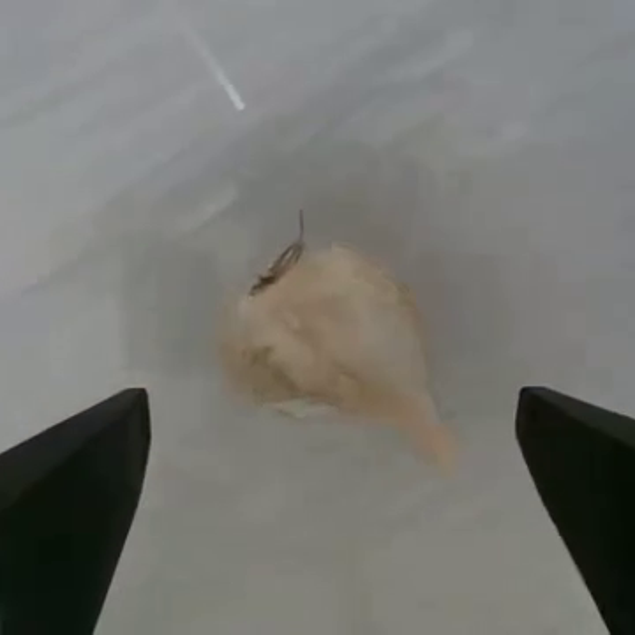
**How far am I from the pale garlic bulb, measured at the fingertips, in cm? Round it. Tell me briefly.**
Right now, the pale garlic bulb is 2 cm from the gripper tips.

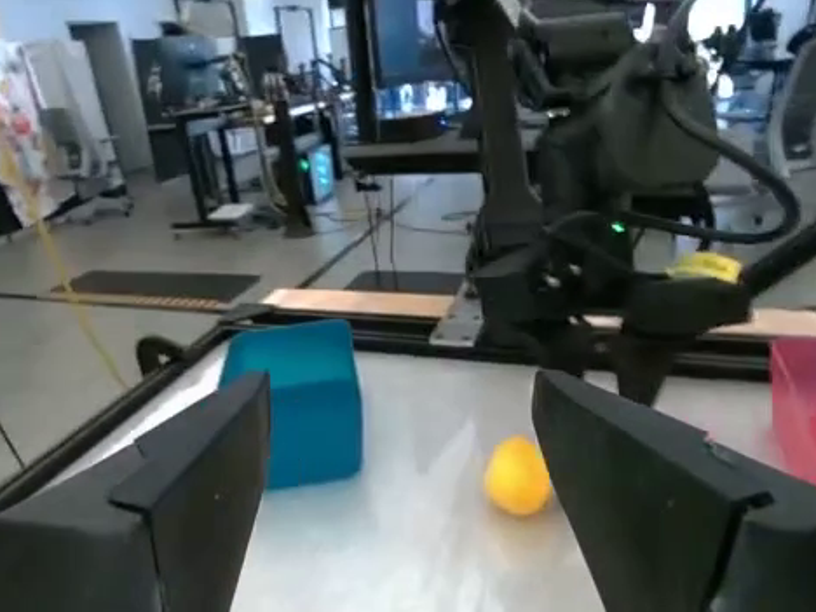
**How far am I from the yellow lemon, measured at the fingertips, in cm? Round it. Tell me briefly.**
Right now, the yellow lemon is 32 cm from the gripper tips.

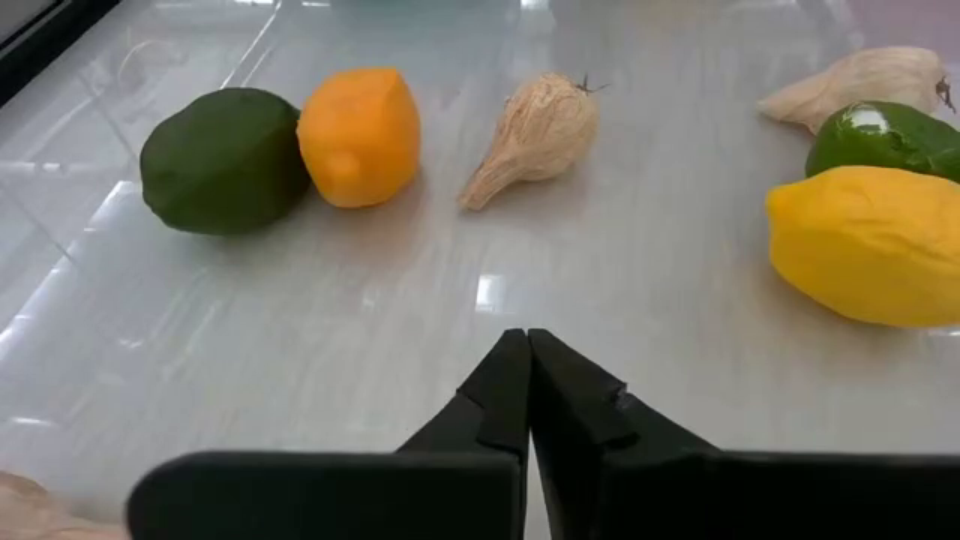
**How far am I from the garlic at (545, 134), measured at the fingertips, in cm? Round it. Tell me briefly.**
Right now, the garlic at (545, 134) is 12 cm from the gripper tips.

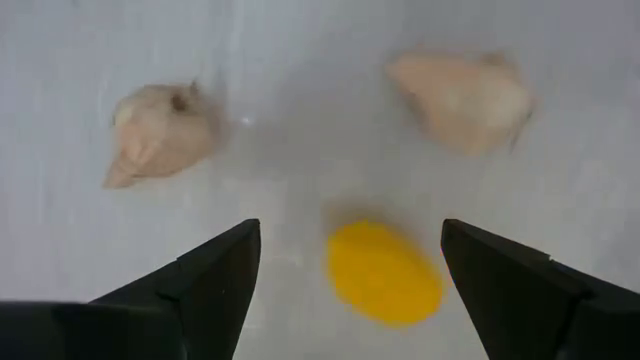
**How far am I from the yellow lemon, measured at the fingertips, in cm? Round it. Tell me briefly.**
Right now, the yellow lemon is 6 cm from the gripper tips.

